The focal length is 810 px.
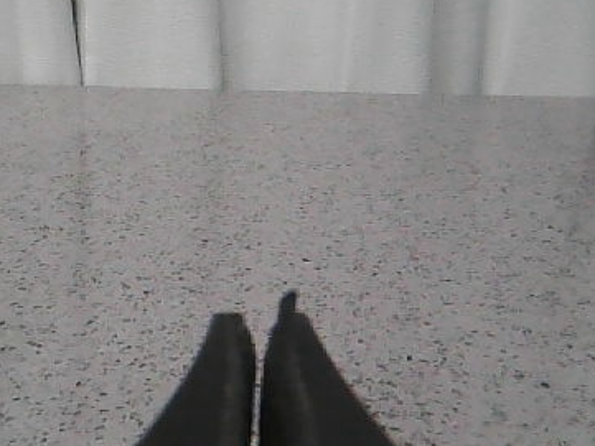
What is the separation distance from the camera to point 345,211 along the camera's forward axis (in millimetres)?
414

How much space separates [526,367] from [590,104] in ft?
1.185

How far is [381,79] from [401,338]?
0.335 metres

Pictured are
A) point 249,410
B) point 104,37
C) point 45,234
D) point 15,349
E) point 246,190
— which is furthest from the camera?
point 104,37

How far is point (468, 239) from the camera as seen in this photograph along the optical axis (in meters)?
0.390

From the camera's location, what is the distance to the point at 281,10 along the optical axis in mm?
611

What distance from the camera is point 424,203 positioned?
0.428 metres

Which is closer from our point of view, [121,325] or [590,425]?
[590,425]

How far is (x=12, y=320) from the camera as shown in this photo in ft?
1.029

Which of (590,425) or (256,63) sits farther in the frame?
(256,63)

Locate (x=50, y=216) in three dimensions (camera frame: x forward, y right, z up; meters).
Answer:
(0.398, -0.122, 0.003)

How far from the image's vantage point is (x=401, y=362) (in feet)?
0.978

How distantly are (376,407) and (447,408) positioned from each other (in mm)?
23

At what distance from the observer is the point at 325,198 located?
1.404 feet

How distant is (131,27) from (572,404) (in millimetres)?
424

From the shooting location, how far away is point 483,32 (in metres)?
0.615

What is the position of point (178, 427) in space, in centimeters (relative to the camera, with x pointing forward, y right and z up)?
(8.4, -1.2, -2.0)

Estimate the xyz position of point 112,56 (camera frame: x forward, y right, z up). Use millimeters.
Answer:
(596, -139, 124)

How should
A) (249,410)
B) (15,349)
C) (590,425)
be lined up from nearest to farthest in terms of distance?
(249,410)
(590,425)
(15,349)

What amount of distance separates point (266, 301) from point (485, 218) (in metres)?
0.139

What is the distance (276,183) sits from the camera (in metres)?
0.444

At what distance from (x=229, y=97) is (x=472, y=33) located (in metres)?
0.194

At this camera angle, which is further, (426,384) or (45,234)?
(45,234)
